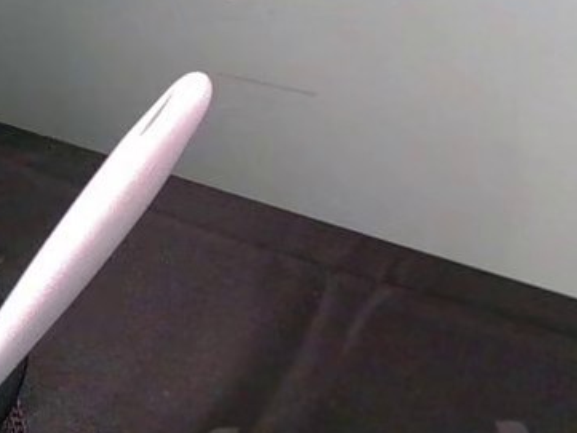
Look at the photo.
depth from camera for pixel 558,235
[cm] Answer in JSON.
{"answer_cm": 65.6}
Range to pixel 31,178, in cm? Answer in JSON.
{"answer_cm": 40.9}
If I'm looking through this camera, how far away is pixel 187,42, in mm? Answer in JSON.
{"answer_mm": 732}
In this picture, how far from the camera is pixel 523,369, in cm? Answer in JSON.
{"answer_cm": 29.1}
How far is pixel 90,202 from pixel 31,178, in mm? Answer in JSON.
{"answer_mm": 322}
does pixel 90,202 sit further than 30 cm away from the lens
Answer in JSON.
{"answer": false}
